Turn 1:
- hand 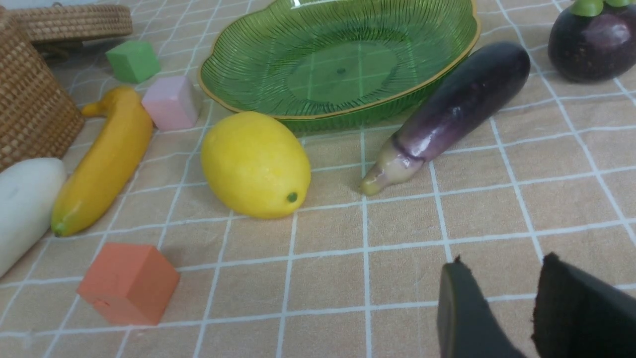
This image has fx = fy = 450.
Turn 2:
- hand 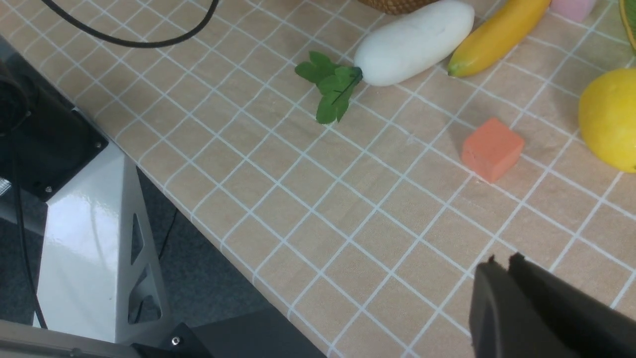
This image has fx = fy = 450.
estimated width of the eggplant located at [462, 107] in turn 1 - 3.6 centimetres
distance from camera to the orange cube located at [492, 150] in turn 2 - 37.9 centimetres
